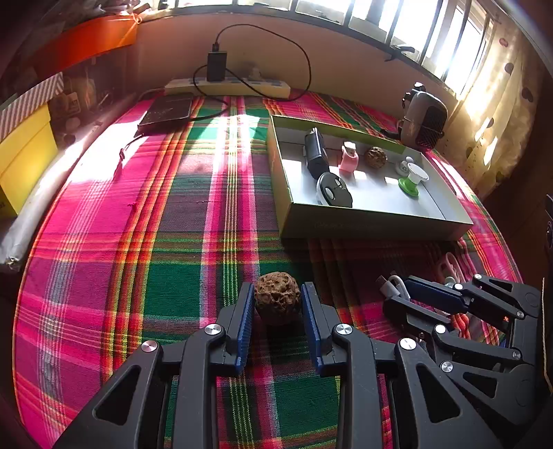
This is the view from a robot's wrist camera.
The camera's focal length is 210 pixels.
Estimate the true distance between the black charger at x=314, y=154 and the walnut at x=277, y=299. (in centimetres) Roughly is fine. Number only.
=> 14
Estimate the true distance between the small heater at x=424, y=119 and the box at x=373, y=225. (in centimetres) Roughly is fine. Number only.
=> 34
Estimate the true distance between the black mouse at x=333, y=191 and the plaid-covered table at x=138, y=242. (in centimetres) Roughly is fine. Number only.
=> 16
Estimate the true distance between the power strip at x=228, y=86 and the green-and-white stand at x=412, y=178. (in centimetres) Roughly is fine. Number only.
=> 36
Estimate the true distance between the point at x=239, y=399 and the pink holder at x=348, y=160. (in centimetres) Roughly is fine. Number only.
=> 23
Estimate the true distance between the point at x=282, y=383 and the point at x=177, y=255. (in centimetres) Roughly is fine. Number only.
=> 11
Does the camera see the plaid-covered table at x=138, y=242 from a shorter distance than the black mouse at x=333, y=191? Return a boolean.
=> true
camera to the point at x=239, y=399 longer than camera to the box at x=373, y=225? Return a boolean.
=> false
